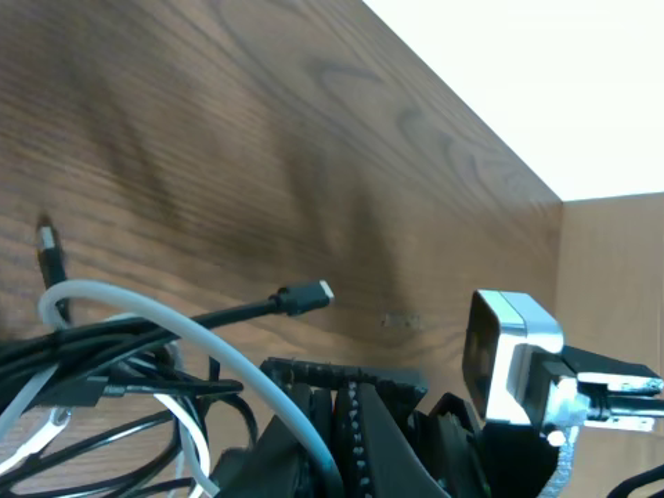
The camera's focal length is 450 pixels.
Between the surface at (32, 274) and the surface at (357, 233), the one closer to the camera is the surface at (32, 274).
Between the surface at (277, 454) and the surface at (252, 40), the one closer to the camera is the surface at (277, 454).
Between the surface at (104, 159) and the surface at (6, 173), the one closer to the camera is the surface at (6, 173).
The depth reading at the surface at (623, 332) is 78.1 centimetres.
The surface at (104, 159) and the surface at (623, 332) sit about 85.0 centimetres from each other.
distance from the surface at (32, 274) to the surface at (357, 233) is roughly 27.5 centimetres
